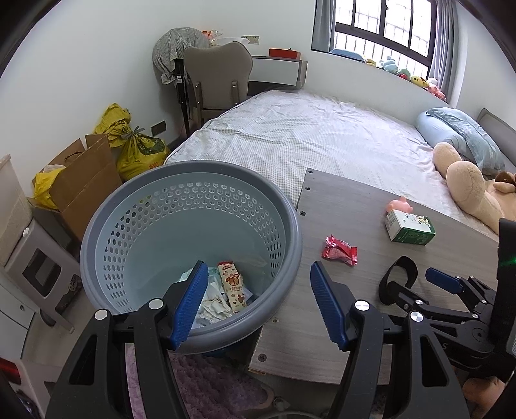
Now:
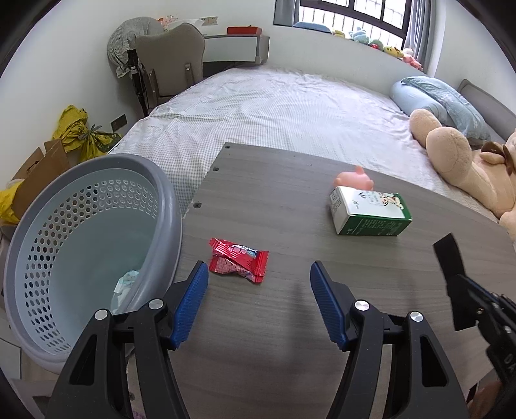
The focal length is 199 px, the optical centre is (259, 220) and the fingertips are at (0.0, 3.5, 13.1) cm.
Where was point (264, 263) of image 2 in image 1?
[355, 254]
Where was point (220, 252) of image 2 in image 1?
[334, 244]
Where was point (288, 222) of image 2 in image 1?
[362, 230]
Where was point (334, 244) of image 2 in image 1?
[389, 246]
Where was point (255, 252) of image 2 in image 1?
[350, 246]
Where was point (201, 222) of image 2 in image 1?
[308, 226]
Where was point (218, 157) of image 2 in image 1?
[303, 178]
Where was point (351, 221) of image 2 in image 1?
[401, 232]
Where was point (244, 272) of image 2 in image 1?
[346, 258]
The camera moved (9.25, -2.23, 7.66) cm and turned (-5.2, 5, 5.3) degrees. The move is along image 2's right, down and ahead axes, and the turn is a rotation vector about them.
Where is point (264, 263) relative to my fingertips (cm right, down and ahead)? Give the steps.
Same point in image 1: (355, 254)
Lens distortion: too large to triangulate
Depth: about 14.7 cm
Right of the camera = (x - centre x) * depth / focal length = (264 - 259) * 14.7 / 199 = 0.4 cm
Down from the camera = (y - centre y) * depth / focal length = (263 - 220) * 14.7 / 199 = 3.2 cm
Offset = (right, down, depth) - fingertips = (0.4, 3.2, 14.7) - (0.0, 3.5, 13.1) = (0.4, -0.3, 1.6) cm
Is that point where the fingertips would close? no
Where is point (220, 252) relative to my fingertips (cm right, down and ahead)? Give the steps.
Same point in image 1: (334, 244)
Lens distortion: too large to triangulate
Depth: about 13.7 cm
Right of the camera = (x - centre x) * depth / focal length = (220 - 259) * 13.7 / 199 = -2.7 cm
Down from the camera = (y - centre y) * depth / focal length = (252 - 220) * 13.7 / 199 = 2.2 cm
Offset = (right, down, depth) - fingertips = (-2.7, 2.2, 13.7) - (0.0, 3.5, 13.1) = (-2.7, -1.3, 0.6) cm
Is that point where the fingertips would close? maybe
